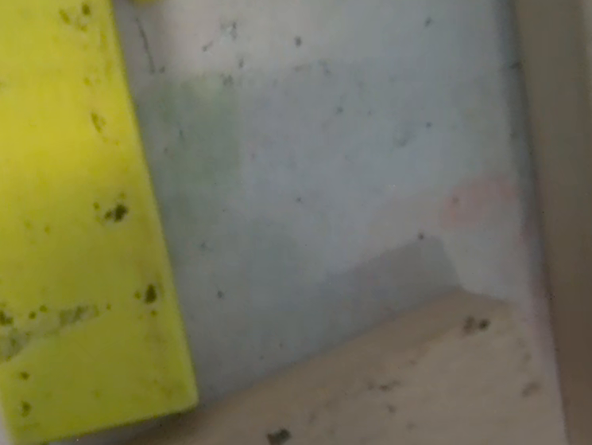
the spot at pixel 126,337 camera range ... 7.3 cm
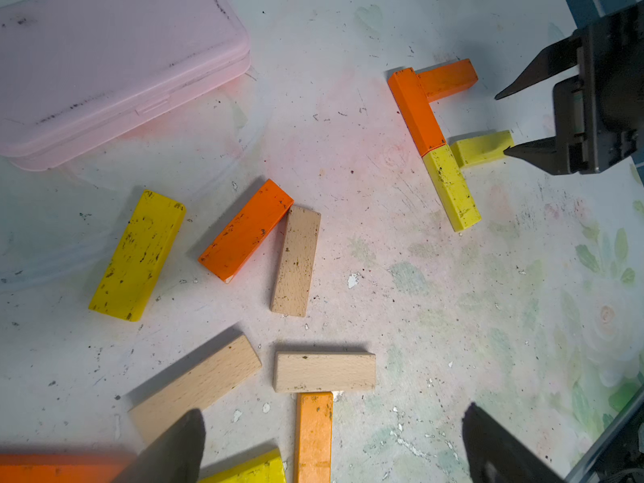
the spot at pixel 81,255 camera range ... 20.7 cm
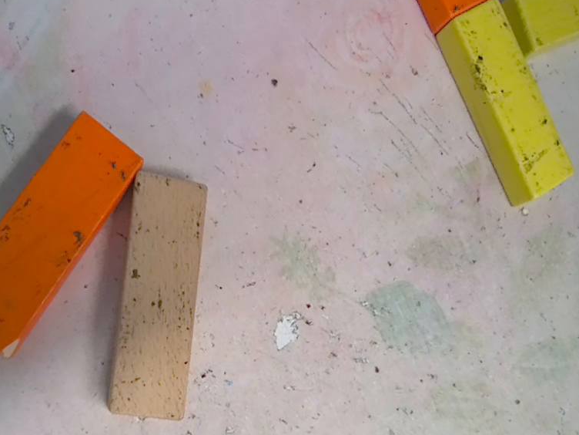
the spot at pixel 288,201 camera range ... 23.9 cm
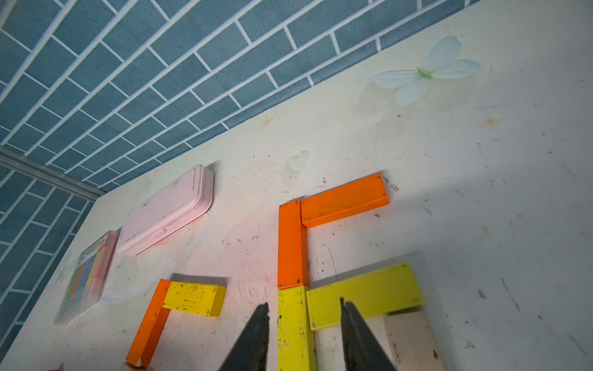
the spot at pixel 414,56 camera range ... 28.5 cm
